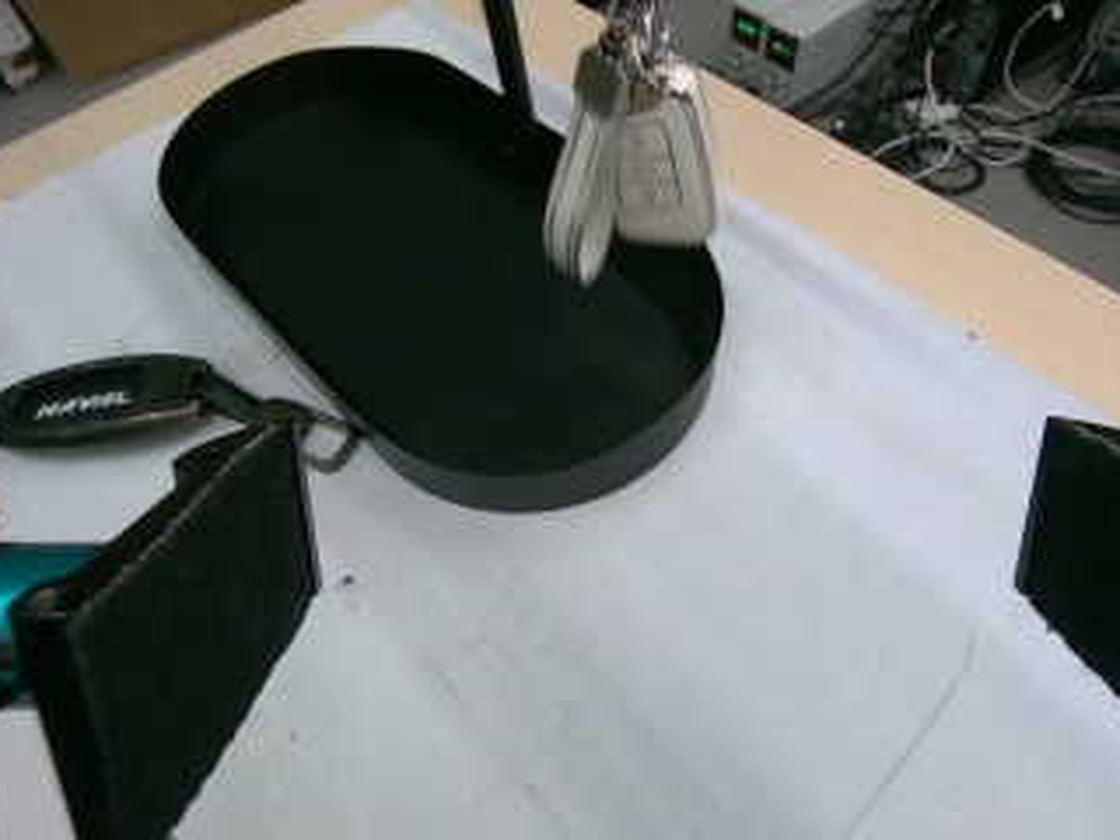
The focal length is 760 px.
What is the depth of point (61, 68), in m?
1.597
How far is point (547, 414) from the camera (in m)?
0.298
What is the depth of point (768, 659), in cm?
24.5
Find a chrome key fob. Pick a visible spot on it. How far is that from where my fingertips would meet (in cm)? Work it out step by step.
Where the fingertips would meet: at (643, 463), depth ≈ 11.2 cm
Chrome key fob: at (663, 138), depth ≈ 22.4 cm
Forward = object depth − fingertip depth = 22.4 − 11.2 = 11.2 cm
Right of the fingertips ≈ 1.5 cm
Down from the fingertips ≈ -8.9 cm
Total distance = √(forward² + right² + down²) = √(11.2² + 1.5² + (-8.9)²) = 14.4 cm
